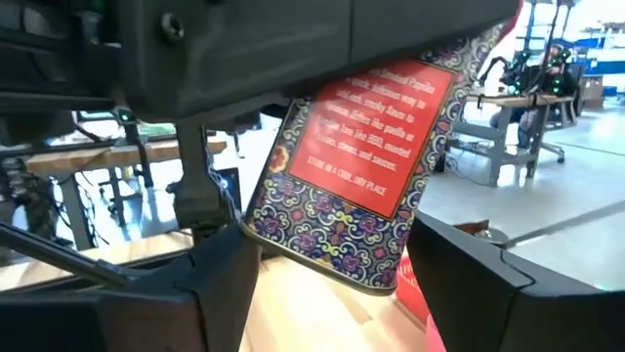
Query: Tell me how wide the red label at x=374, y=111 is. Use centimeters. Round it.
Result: 3
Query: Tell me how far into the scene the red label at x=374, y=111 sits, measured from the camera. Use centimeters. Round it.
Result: 8
